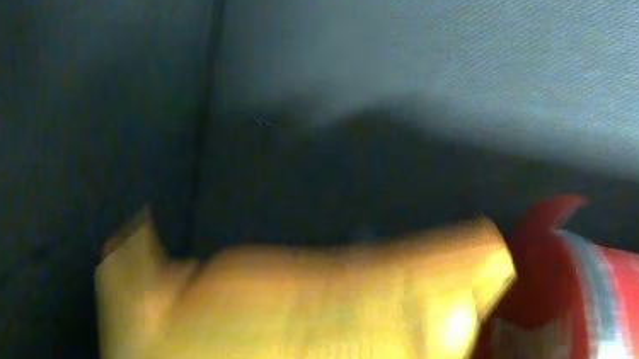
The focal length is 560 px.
Prompt: Depth of the point at (246, 109) from the viewer?
Response: 4.9 inches

Prompt: Can you tell how far the point at (402, 153) is from the camera?
Response: 4.9 inches

Prompt: is the point at (428, 232) closer than 9 inches to the camera
Write 1 for yes and 0 for no.
Response: 1

Prompt: I want to know how far the point at (619, 199) is from the camera.
Response: 4.7 inches

Prompt: How far from the point at (399, 91) is the point at (402, 153)?
Response: 0.5 inches

Prompt: In this picture, how far from the camera is the point at (399, 91)?
Response: 4.7 inches

